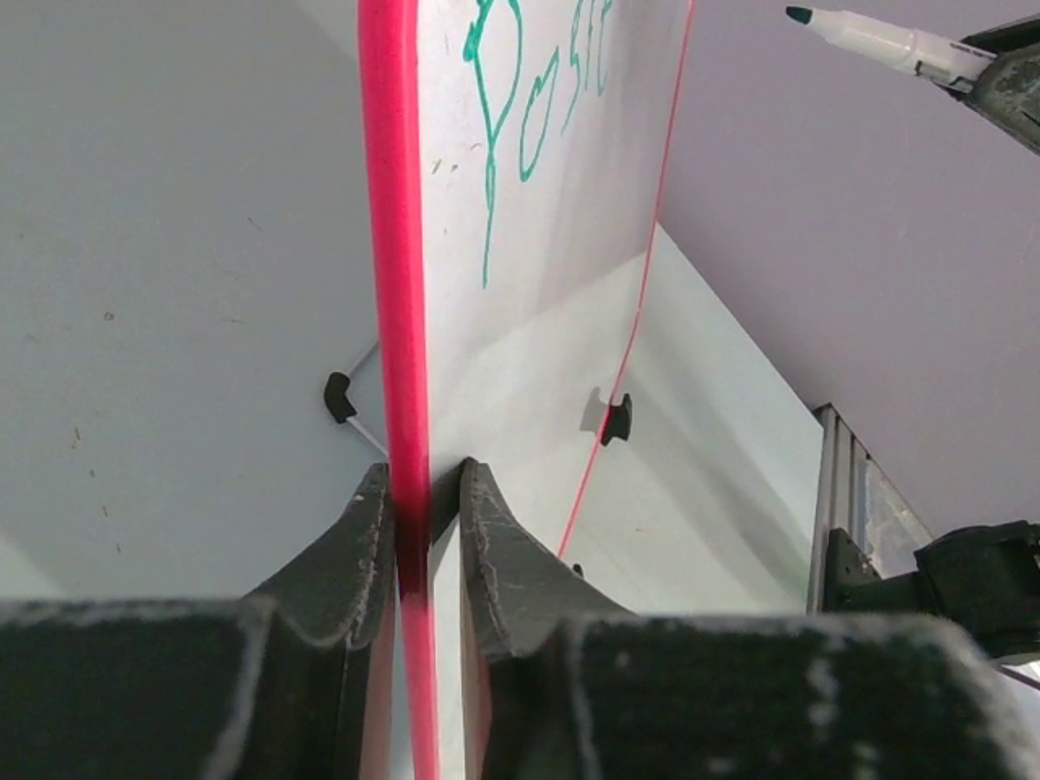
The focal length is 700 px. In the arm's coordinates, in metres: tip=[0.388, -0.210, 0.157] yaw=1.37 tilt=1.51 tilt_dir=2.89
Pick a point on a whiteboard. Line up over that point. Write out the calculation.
Whiteboard: at (519, 93)
Where the gripper would land: (186, 649)
Gap right in the image ≈ -0.019 m (measured in the arm's xy plane; from this camera angle, the point appears right of the landing spot)
Gap up in the image ≈ 0.053 m
Image right, in the arm's axes = (cos(yaw), sin(yaw)) = (cos(1.37), sin(1.37)) = (0.199, 0.980)
Image up, in the arm's axes = (-sin(yaw), cos(yaw)) = (-0.980, 0.199)
Move = gap right × image right + gap up × image up = -0.019 × (0.199, 0.980) + 0.053 × (-0.980, 0.199) = (-0.056, -0.008) m
Target = tip + move = (0.388, -0.210) + (-0.056, -0.008) = (0.332, -0.218) m
Distance to move = √((-0.056)² + (-0.008)²) = 0.057 m
Lined up to begin with (within 0.02 m)? 0.057 ≥ 0.02, so no
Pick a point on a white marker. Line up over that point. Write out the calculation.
White marker: at (925, 56)
Where the gripper would land: (186, 649)
Gap right in the image ≈ 0.090 m
Gap up in the image ≈ 0.112 m
Image right, in the arm's axes = (cos(yaw), sin(yaw)) = (cos(1.37), sin(1.37)) = (0.199, 0.980)
Image up, in the arm's axes = (-sin(yaw), cos(yaw)) = (-0.980, 0.199)
Move = gap right × image right + gap up × image up = 0.090 × (0.199, 0.980) + 0.112 × (-0.980, 0.199) = (-0.092, 0.110) m
Target = tip + move = (0.388, -0.210) + (-0.092, 0.110) = (0.296, -0.100) m
Distance to move = √((-0.092)² + 0.110²) = 0.143 m
Lined up to begin with (within 0.02 m)? 0.143 ≥ 0.02, so no
